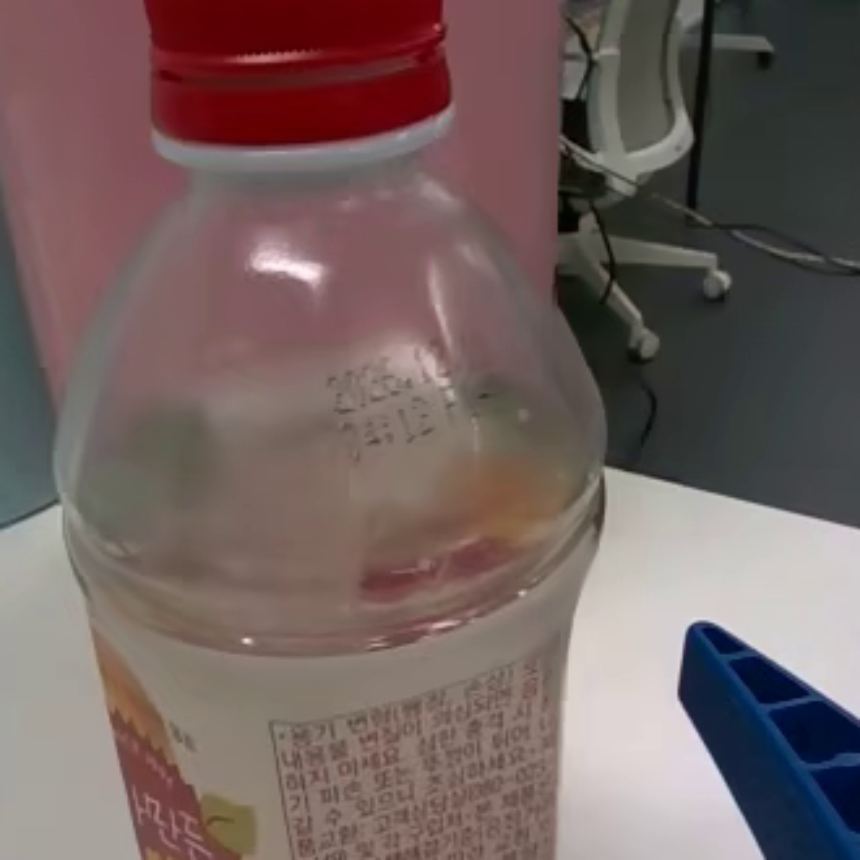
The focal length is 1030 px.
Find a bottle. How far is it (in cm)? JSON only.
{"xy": [332, 527], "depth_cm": 10.2}
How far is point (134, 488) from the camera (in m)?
0.108
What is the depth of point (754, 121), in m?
3.635
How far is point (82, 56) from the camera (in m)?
0.206
